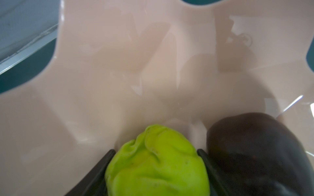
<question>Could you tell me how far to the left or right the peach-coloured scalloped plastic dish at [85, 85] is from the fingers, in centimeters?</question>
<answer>4.9 centimeters to the left</answer>
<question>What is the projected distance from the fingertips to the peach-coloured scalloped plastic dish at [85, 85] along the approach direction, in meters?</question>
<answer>About 0.012 meters</answer>
